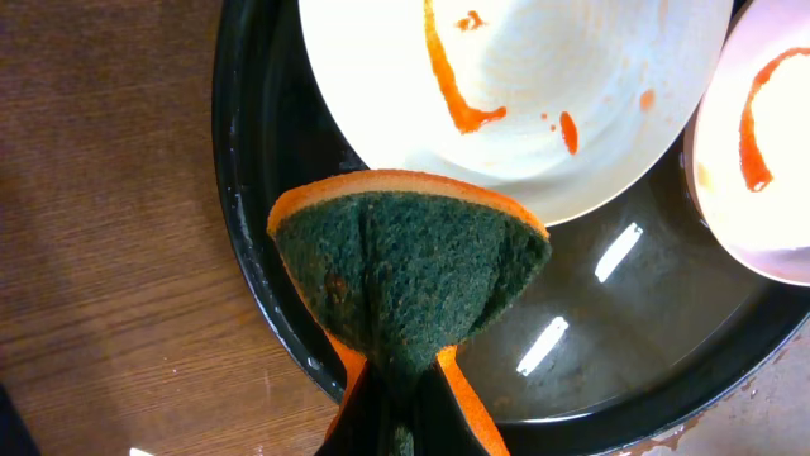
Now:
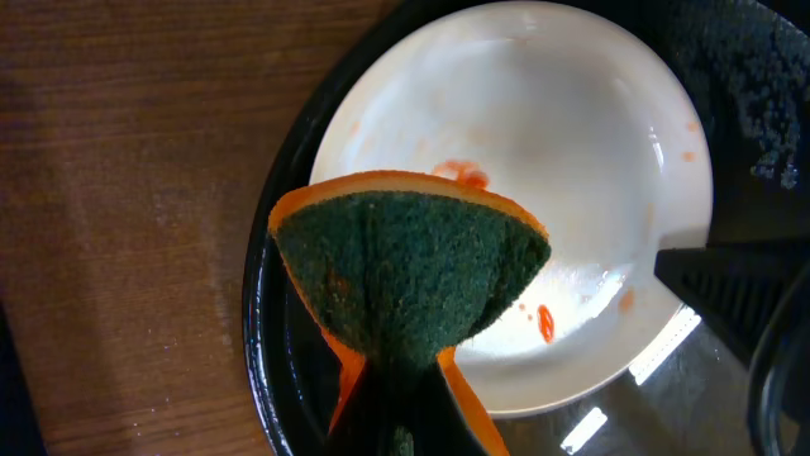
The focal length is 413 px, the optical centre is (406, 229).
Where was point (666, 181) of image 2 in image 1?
[670, 0]
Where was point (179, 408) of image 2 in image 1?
[146, 292]
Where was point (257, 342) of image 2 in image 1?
[236, 194]
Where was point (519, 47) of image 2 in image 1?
out of view
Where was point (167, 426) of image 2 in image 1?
[135, 314]
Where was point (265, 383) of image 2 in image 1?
[249, 243]
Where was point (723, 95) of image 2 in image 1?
out of view
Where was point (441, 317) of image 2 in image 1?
on the gripper
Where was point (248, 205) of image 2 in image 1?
[206, 34]
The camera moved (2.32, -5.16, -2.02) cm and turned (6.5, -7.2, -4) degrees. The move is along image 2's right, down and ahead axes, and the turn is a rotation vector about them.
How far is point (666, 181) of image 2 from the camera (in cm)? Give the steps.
Match in image 1: (670, 0)
Lens distortion: small
Corrected for the turn = (670, 0) rotated by (-6.5, 7.2, 4) degrees = (747, 61)
Parallax in y = 61 - 181 = -120 px
Pixels from centre = 61 - 229 = -168 px
Depth = (focal length · move down - pixels from centre · move ahead) / parallax = (413 · (-5.16) - (-168) · (-2.02)) / (-120) = (-2131.08 - 339.36) / (-120) = -2470.44 / (-120) = 20.6 cm
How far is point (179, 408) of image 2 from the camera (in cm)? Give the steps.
Match in image 1: (146, 292)
Lens distortion: small
Corrected for the turn = (146, 292) rotated by (-6.5, 7.2, 4) degrees = (204, 319)
Parallax in y = 319 - 408 = -89 px
Pixels from centre = 319 - 229 = 90 px
Depth = (focal length · move down - pixels from centre · move ahead) / parallax = (413 · (-5.16) - 90 · (-2.02)) / (-89) = (-2131.08 - (-181.8)) / (-89) = -1949.28 / (-89) = 21.9 cm
